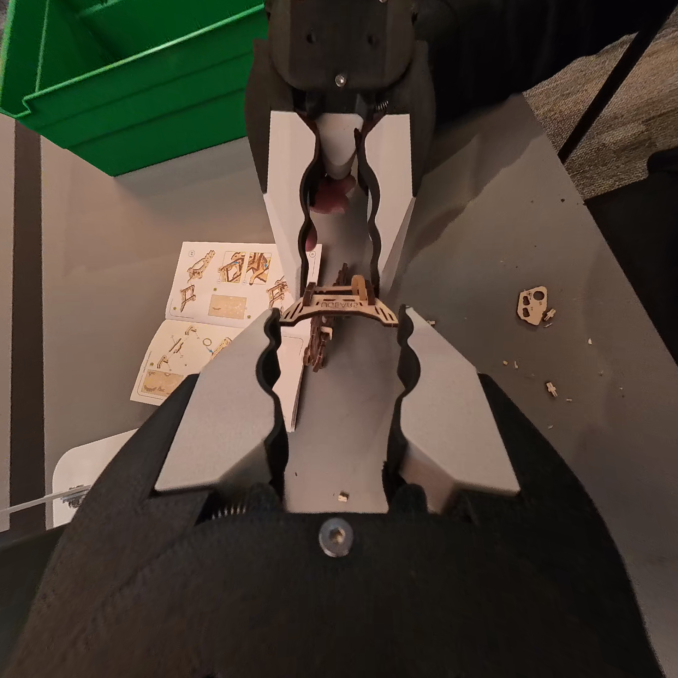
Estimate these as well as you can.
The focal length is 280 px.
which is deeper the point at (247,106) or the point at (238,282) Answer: The farther one is the point at (238,282).
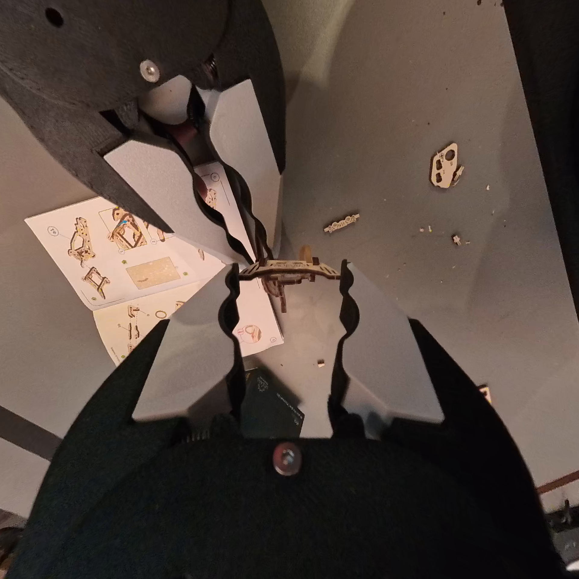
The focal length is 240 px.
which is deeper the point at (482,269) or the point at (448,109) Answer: The farther one is the point at (482,269).
